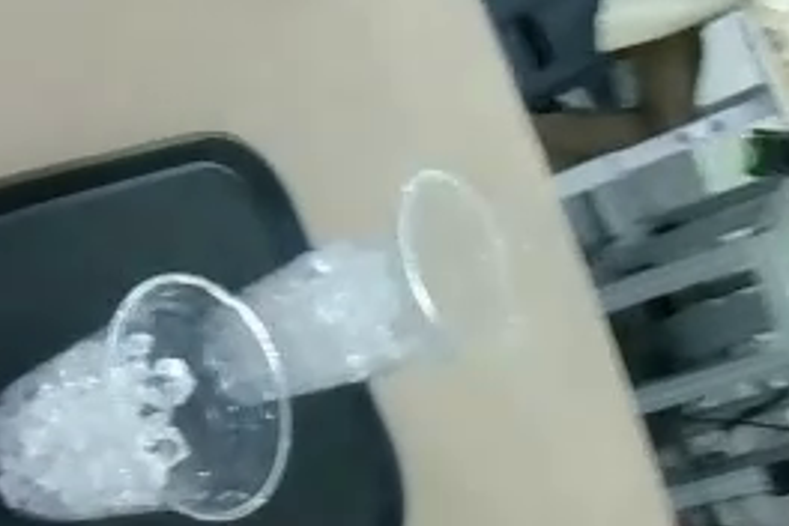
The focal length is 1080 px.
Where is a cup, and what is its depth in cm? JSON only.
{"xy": [124, 425], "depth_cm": 36.0}
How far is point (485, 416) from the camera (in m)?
0.773
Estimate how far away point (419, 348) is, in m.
0.484
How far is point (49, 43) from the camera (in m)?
0.503
